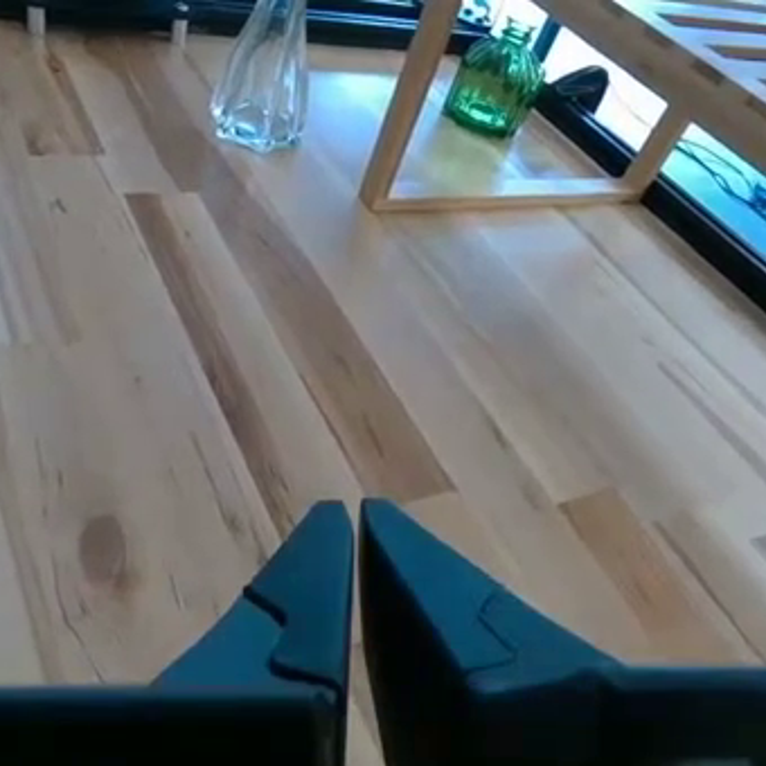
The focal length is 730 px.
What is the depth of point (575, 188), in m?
0.543
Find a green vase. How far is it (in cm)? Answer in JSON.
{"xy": [503, 75], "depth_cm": 57.2}
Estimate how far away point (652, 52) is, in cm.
27.7
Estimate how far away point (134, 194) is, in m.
0.414
